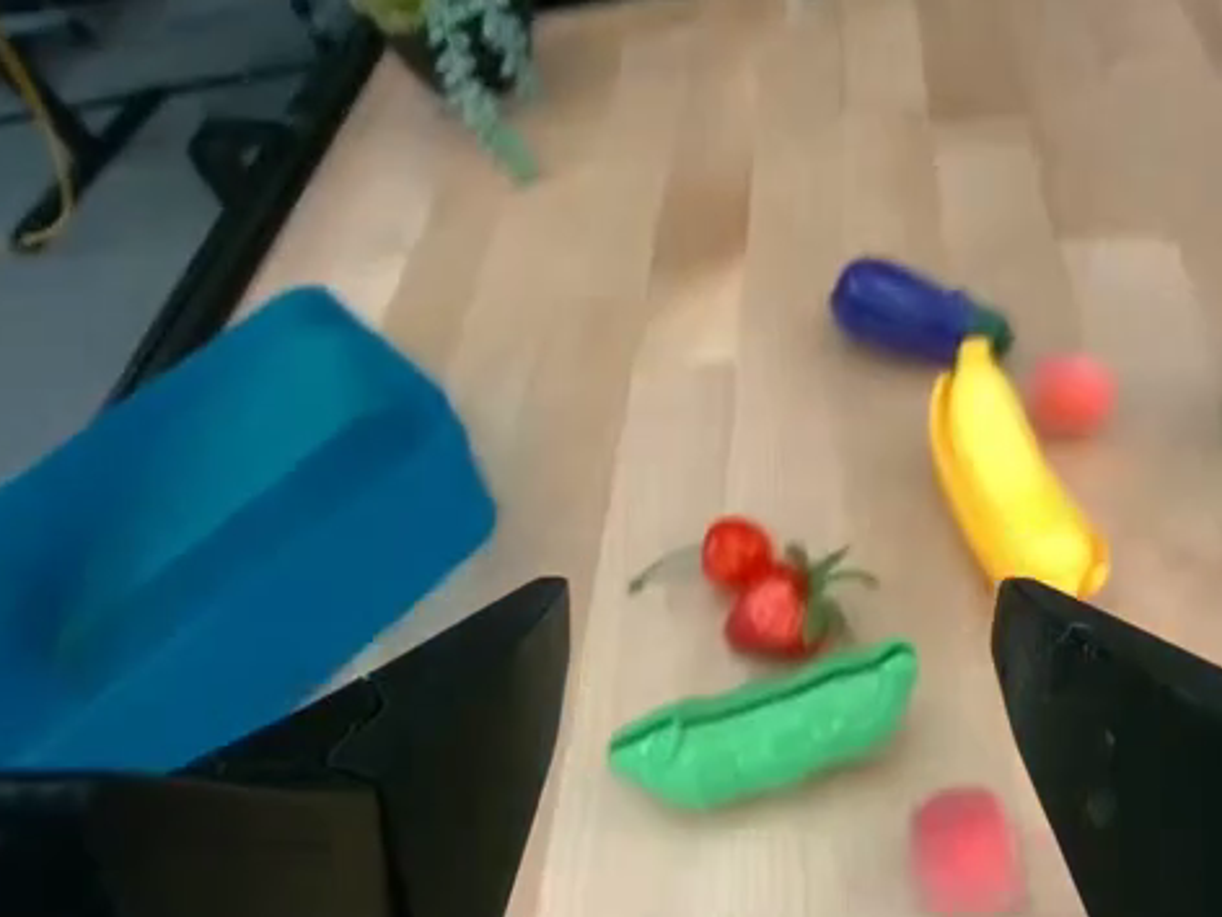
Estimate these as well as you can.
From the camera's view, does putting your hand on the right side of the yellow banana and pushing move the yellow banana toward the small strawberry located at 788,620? yes
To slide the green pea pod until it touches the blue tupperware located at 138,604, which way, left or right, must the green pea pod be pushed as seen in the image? left
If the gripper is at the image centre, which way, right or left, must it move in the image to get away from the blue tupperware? right
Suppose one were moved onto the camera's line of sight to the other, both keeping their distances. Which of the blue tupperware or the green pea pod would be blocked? the blue tupperware
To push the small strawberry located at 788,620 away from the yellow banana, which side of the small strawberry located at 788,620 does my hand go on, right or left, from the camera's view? right
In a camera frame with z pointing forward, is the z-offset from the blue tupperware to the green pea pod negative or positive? negative
